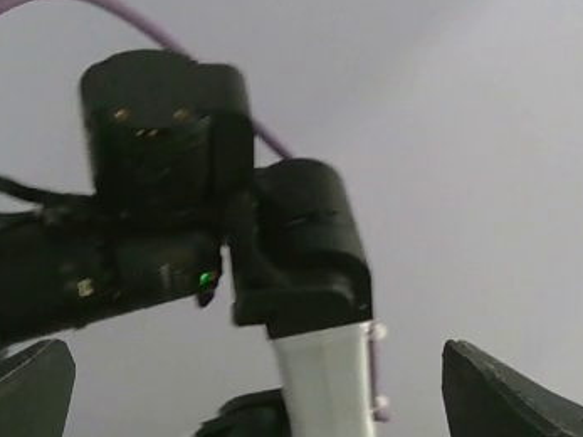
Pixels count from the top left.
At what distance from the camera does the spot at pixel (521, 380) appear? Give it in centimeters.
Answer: Close to 11.3 cm.
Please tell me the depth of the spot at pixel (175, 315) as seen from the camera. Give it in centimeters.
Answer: It's roughly 84.9 cm from the lens.
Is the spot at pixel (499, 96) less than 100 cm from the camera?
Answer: Yep.
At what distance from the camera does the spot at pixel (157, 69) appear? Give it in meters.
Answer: 0.266 m.
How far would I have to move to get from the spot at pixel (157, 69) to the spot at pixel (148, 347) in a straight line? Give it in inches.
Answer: About 25.4 in apart.
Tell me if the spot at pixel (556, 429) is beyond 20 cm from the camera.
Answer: Nope.
